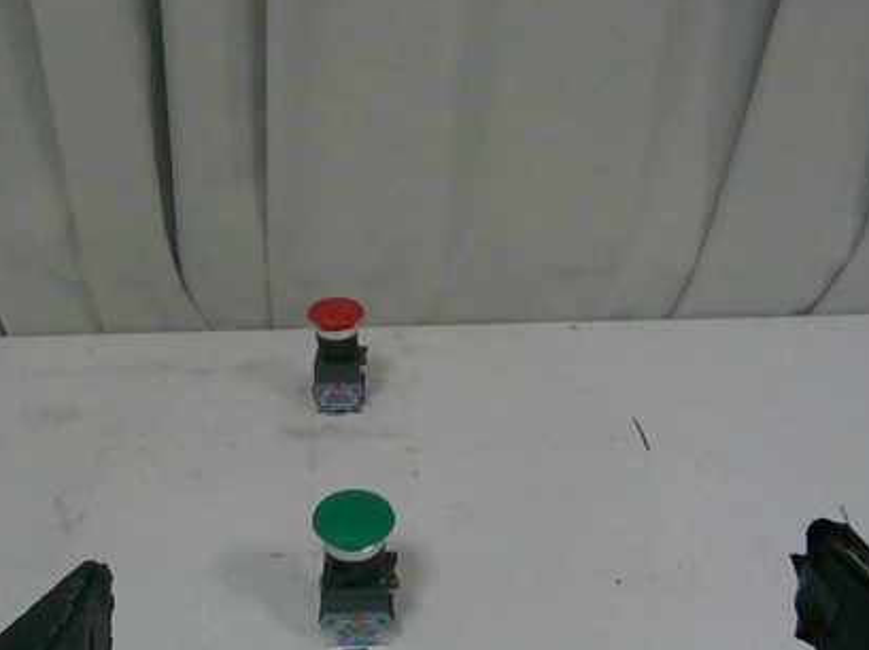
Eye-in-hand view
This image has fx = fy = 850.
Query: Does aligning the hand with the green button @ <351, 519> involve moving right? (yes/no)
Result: no
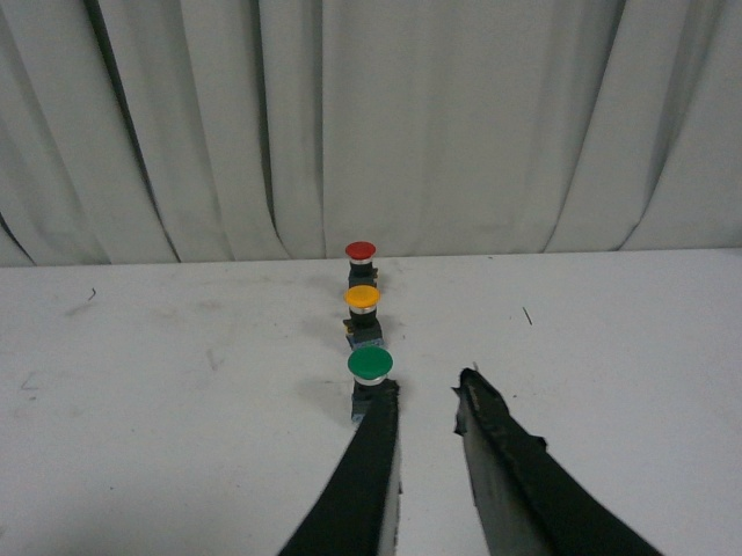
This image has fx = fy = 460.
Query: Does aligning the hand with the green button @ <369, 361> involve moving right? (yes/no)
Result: no
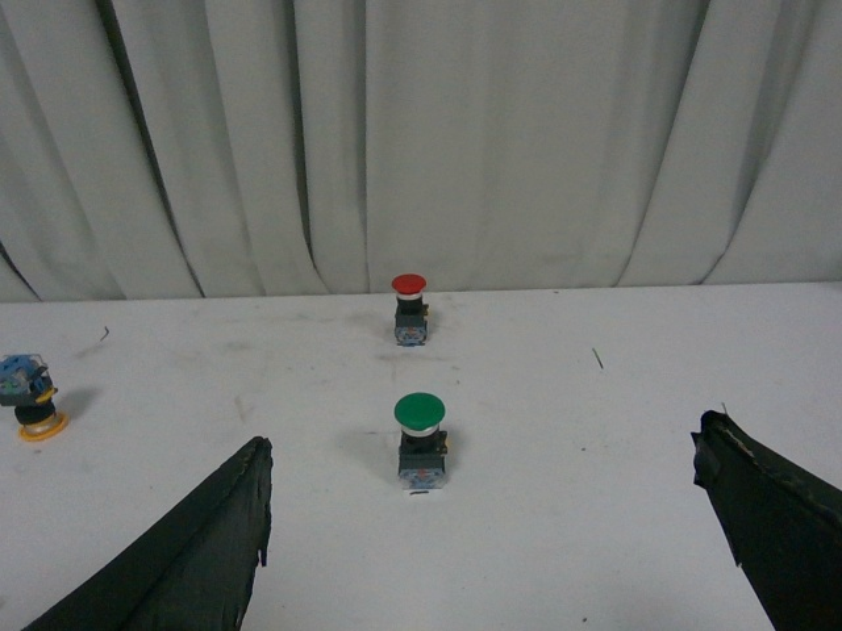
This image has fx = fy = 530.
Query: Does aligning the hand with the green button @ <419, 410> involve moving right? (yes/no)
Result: no
